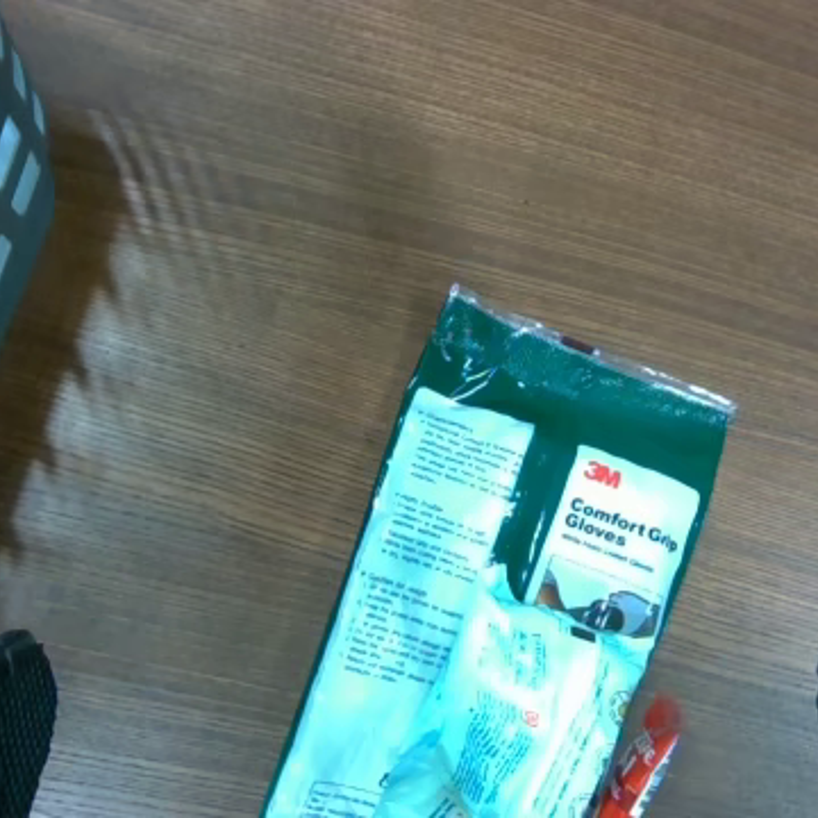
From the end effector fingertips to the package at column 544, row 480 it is 20.9 cm.
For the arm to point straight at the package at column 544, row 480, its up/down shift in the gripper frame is 8.5 cm down.
